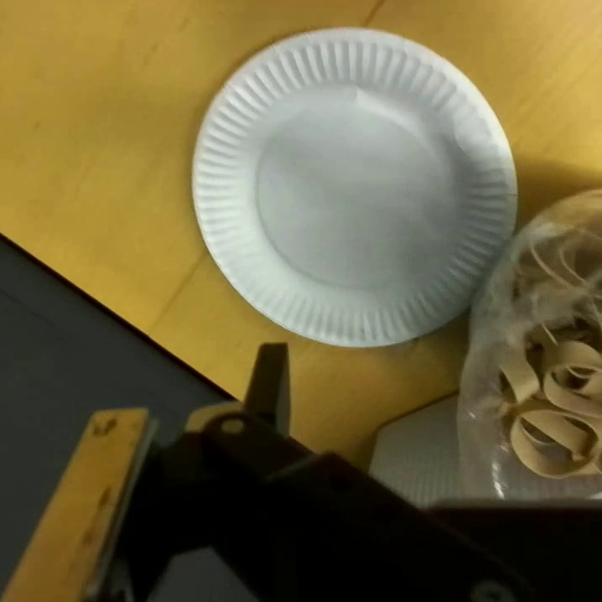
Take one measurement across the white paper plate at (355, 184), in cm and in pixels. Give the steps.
Real span ≈ 22.8 cm
Edge pixels: (269, 318), (432, 53)
Span in the image = √((432 - 269)² + (318 - 53)²) = 311 px
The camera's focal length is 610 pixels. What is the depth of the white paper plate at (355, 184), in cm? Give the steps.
Depth = focal length × real span / span in the image = 610 × 22.8 / 311 = 44.7 cm
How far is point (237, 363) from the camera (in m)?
0.534
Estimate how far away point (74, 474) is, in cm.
9.9
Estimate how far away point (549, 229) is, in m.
0.319
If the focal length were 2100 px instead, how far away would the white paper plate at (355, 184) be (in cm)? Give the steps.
Depth = focal length × real span / span in the image = 2100 × 22.8 / 311 = 154.0 cm
